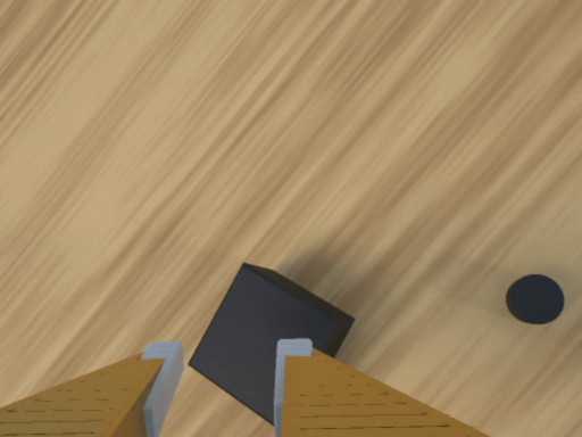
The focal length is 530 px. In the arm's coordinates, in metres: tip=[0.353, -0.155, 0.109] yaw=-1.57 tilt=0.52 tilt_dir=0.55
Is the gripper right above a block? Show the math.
Block: pixel (257, 331)
Going straight down, the gripper lands at: (275, 347)
Offset right in the picture ≈ -0.005 m
Offset up in the picture ≈ 0.004 m
Picture right, in the arm's axes = (cos(yaw), sin(yaw)) = (cos(-1.57), sin(-1.57)) = (0.001, -1.000)
Picture up, in the arm's axes = (-sin(yaw), cos(yaw)) = (1.000, 0.001)
Move = offset right × picture right + offset up × picture up = -0.005 × (0.001, -1.000) + 0.004 × (1.000, 0.001) = (0.004, 0.005) m
Goal = tip + move = (0.353, -0.155) + (0.004, 0.005) = (0.357, -0.150) m
Distance to move = √(0.004² + 0.005²) = 0.006 m
Lined up (within 0.02 m)? 0.006 < 0.02, so yes
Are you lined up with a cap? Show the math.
Cap: pixel (534, 299)
Going straight down, the gripper lands at: (275, 347)
Offset right in the picture ≈ 0.077 m
Offset up in the picture ≈ 0.012 m
Picture right, in the arm's axes = (cos(yaw), sin(yaw)) = (cos(-1.57), sin(-1.57)) = (0.001, -1.000)
Picture up, in the arm's axes = (-sin(yaw), cos(yaw)) = (1.000, 0.001)
Move = offset right × picture right + offset up × picture up = 0.077 × (0.001, -1.000) + 0.012 × (1.000, 0.001) = (0.012, -0.077) m
Goal = tip + move = (0.353, -0.155) + (0.012, -0.077) = (0.365, -0.232) m
Distance to move = √(0.012² + (-0.077)²) = 0.078 m
Lined up (within 0.02 m)? 0.078 ≥ 0.02, so no
